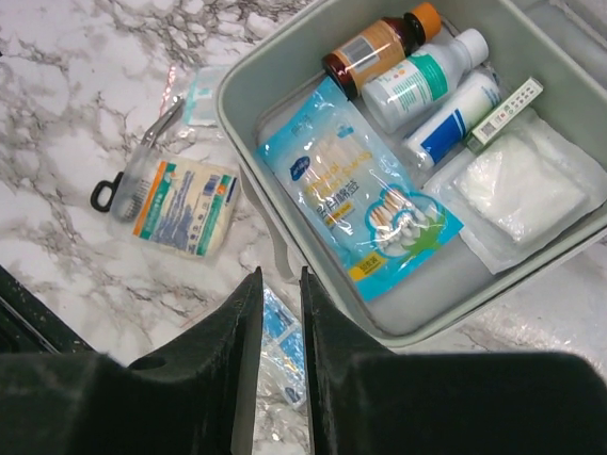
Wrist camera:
Between the bottles near (413, 77) and the yellow pack near (179, 206), which is further from where the shot was taken?
The yellow pack.
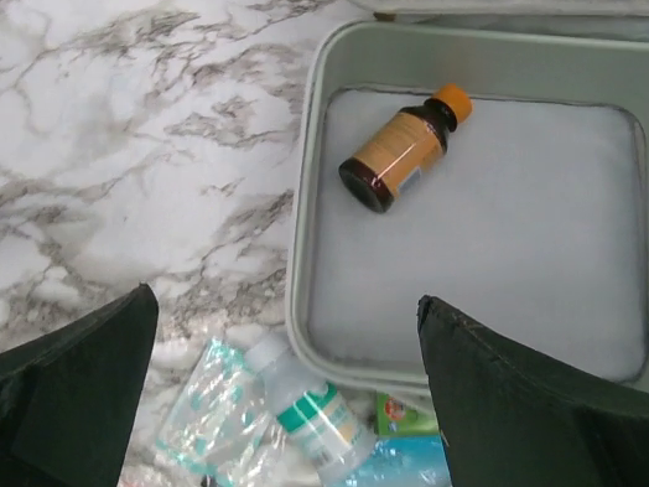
Between the orange cap near (455, 100) and the spot at pixel (82, 324), which is further from where the shot was taken?
The orange cap near (455, 100).
